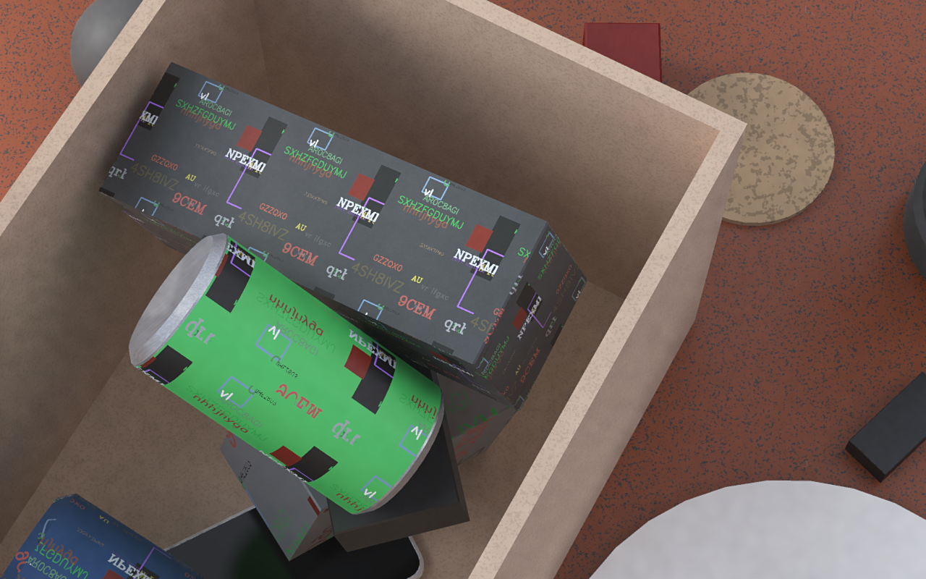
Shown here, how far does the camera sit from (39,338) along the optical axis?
0.960 metres

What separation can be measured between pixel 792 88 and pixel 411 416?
15.12 inches

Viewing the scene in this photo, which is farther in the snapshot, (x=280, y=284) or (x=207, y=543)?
(x=207, y=543)

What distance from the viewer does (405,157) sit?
3.543ft

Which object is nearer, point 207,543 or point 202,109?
point 202,109

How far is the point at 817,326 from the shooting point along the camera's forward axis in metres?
1.089

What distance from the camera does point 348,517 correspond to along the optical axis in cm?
90.8

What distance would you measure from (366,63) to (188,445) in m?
0.218

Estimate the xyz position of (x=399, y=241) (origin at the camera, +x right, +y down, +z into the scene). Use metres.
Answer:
(-0.027, -0.020, 0.868)

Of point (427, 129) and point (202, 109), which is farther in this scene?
point (427, 129)

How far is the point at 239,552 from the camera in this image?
1.029 meters

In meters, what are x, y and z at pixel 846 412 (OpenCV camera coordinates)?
(0.198, 0.064, 1.070)

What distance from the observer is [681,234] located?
86.8 cm

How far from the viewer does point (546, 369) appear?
1076 mm

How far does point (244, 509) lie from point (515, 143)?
0.760ft

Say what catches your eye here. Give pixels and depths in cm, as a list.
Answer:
- block (893, 431): 105.1 cm
- can (288, 375): 83.8 cm

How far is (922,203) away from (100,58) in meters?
0.436

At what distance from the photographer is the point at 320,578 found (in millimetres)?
1024
